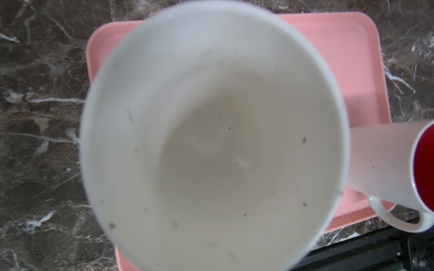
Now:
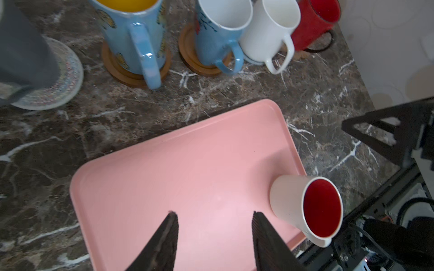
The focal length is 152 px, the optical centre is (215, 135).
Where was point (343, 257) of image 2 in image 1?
[418, 262]
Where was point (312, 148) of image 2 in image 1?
[406, 107]
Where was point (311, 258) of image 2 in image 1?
[367, 247]
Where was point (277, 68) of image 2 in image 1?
out of view
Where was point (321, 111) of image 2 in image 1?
[433, 61]
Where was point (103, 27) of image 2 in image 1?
out of view
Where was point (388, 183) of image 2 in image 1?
out of view
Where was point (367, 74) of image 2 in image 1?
out of view
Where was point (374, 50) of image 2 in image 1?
out of view
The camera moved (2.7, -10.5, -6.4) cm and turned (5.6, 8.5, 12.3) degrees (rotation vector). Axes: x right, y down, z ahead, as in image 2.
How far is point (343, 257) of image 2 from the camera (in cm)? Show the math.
Match in image 1: (418, 262)
Lens distortion: small, but non-square pixels can throw off triangulation
Estimated depth ≈ 31.3 cm
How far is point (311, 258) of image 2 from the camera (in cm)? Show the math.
Match in image 1: (367, 247)
Lens distortion: small, but non-square pixels can throw off triangulation
Estimated depth ≈ 30.8 cm
